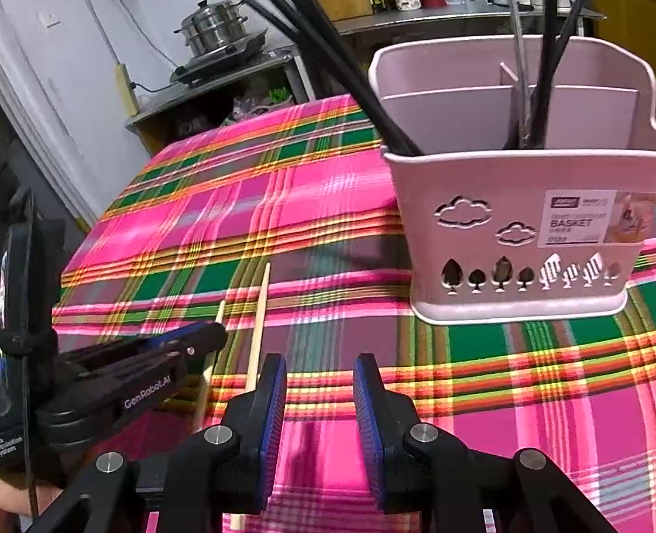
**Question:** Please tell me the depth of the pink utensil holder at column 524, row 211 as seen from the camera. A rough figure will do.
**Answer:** Estimated at 145 mm.

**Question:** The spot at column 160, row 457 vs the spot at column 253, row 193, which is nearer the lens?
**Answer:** The spot at column 160, row 457, by the look of it.

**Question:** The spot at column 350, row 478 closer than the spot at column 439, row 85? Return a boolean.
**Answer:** True

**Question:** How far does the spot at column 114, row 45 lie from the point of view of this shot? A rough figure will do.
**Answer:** Depth: 1104 mm.

